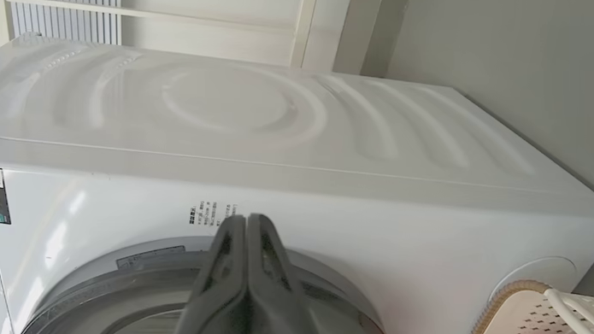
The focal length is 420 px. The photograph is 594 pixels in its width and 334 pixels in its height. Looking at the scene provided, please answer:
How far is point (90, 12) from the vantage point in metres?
1.08

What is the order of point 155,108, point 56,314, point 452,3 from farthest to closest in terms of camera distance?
point 452,3 → point 155,108 → point 56,314

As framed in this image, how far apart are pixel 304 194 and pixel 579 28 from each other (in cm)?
50.1

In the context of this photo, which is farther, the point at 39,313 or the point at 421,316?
the point at 421,316

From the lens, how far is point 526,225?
0.47m

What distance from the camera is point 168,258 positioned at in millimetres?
408

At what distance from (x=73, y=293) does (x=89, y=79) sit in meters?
0.29

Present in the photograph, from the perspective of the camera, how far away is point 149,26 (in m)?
1.16

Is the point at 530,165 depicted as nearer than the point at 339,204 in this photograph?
No

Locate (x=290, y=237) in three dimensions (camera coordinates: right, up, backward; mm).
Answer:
(-8, -73, -444)

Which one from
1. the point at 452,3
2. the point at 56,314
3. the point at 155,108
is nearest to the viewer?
the point at 56,314

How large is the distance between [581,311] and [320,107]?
35.4cm

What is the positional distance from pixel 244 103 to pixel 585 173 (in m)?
0.46

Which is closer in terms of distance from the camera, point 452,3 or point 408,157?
point 408,157

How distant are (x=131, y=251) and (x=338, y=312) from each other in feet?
0.72

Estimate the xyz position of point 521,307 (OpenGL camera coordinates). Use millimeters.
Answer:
(249, -159, -514)

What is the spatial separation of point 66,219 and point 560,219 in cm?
51.1

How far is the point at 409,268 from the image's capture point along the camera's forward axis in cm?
48.9

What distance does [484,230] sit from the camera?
0.47m

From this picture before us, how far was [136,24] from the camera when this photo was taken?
1.15 m

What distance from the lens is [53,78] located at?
0.52 m

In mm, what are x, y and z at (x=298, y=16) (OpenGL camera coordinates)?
(3, 428, -1206)

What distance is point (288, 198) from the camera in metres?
0.42
